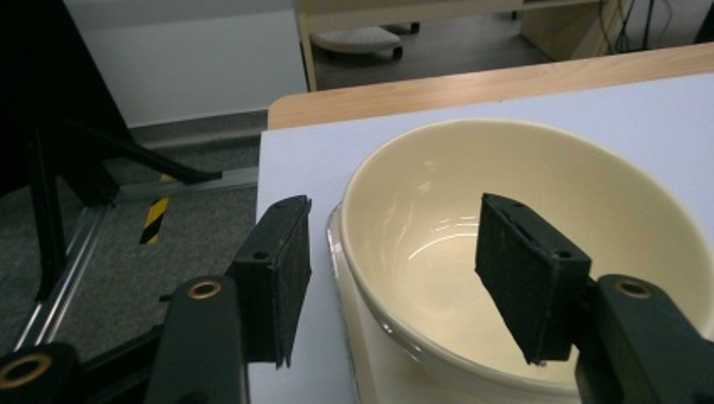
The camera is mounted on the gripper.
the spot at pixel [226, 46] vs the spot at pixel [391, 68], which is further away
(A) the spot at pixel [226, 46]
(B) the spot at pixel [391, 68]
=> (B) the spot at pixel [391, 68]
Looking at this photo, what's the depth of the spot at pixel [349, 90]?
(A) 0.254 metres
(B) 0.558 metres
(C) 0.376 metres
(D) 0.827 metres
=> (C) 0.376 metres
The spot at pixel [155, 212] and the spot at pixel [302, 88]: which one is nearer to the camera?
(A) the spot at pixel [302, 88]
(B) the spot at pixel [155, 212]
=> (B) the spot at pixel [155, 212]
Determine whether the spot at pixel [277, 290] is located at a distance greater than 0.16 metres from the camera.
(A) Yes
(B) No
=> (B) No
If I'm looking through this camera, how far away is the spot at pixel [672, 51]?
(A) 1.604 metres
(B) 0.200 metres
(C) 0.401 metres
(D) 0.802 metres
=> (C) 0.401 metres
